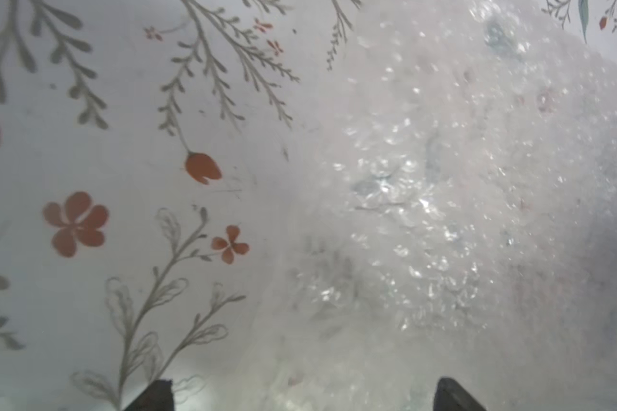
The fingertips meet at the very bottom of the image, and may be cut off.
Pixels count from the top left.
**From fingertips to the bubble wrap sheet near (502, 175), what's the distance? Roughly is fine. Say it as you would aloud.**
thirteen centimetres

